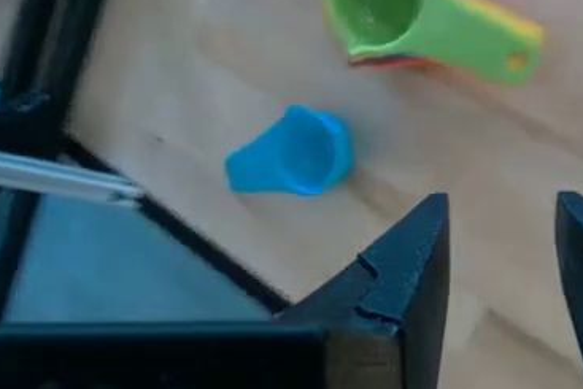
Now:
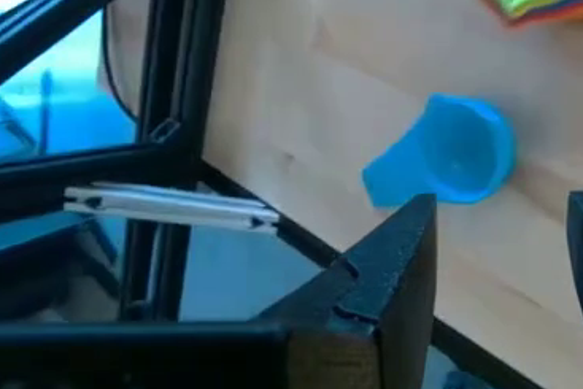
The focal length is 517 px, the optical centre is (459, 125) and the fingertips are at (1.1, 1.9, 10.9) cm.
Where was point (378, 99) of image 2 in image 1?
[246, 101]
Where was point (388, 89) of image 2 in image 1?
[255, 93]
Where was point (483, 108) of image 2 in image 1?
[330, 121]
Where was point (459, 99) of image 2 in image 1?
[312, 111]
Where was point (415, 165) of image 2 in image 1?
[271, 160]
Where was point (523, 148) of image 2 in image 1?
[358, 157]
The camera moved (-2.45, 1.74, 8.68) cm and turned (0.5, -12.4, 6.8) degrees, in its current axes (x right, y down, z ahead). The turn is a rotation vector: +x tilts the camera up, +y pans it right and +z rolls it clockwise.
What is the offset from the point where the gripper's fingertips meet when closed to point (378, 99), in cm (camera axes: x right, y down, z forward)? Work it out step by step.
Same point in image 1: (246, 101)
Lens distortion: small
Without the rotation = (246, 101) rotated by (-0.5, 12.4, -6.8) degrees = (367, 124)
Shift in y = 124 − 99 = 25 px
Pixels from centre = 124 − 125 = -1 px
Depth = (focal length × move down − pixels from centre × move ahead) ÷ shift = (517 × 1.74 − (-1) × 8.68) ÷ 25 = (899.58 − (-8.68)) ÷ 25 = 908.26 ÷ 25 = 36.3 cm
Right of the camera = (x − centre x) × depth ÷ focal length = (378 − 459) × 36.3 ÷ 517 = -5.7 cm
Down from the camera = (y − centre y) × depth ÷ focal length = (99 − 125) × 36.3 ÷ 517 = -1.8 cm
From the fingertips = (right, down, depth) − fingertips = (-5.7, -1.8, 36.3) − (1.1, 1.9, 10.9) = (-6.8, -3.7, 25.4) cm
Would closing now pinch that exact spot? no
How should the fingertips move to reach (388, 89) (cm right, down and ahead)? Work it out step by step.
Same point in image 1: (255, 93)
Lens distortion: small
Without the rotation = (255, 93) rotated by (-0.5, 12.4, -6.8) degrees = (374, 116)
Shift in y = 116 − 89 = 27 px
Pixels from centre = 116 − 125 = -9 px
Depth = (focal length × move down − pixels from centre × move ahead) ÷ shift = (517 × 1.74 − (-9) × 8.68) ÷ 27 = (899.58 − (-78.12)) ÷ 27 = 977.7 ÷ 27 = 36.2 cm
Right of the camera = (x − centre x) × depth ÷ focal length = (388 − 459) × 36.2 ÷ 517 = -5.0 cm
Down from the camera = (y − centre y) × depth ÷ focal length = (89 − 125) × 36.2 ÷ 517 = -2.5 cm
From the fingertips = (right, down, depth) − fingertips = (-5.0, -2.5, 36.2) − (1.1, 1.9, 10.9) = (-6.1, -4.4, 25.3) cm
Would closing now pinch that exact spot? no
